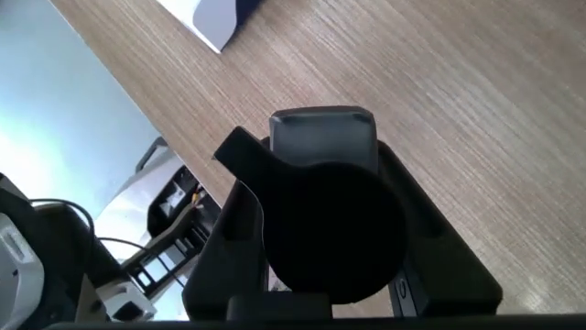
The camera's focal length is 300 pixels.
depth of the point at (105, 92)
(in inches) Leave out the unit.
50.4
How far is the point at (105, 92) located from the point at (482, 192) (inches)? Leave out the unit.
57.5
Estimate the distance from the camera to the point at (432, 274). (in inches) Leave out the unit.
2.8
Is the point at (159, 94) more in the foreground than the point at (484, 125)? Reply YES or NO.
NO
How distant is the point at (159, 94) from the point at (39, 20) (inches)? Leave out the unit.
65.5
